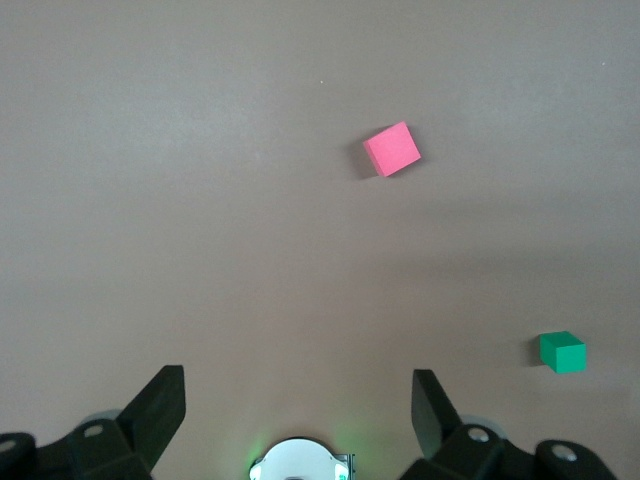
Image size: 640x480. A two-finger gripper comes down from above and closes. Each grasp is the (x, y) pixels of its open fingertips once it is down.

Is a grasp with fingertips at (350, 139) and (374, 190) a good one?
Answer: No

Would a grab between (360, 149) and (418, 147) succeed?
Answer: Yes

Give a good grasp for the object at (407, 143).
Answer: [[365, 163], [414, 137]]

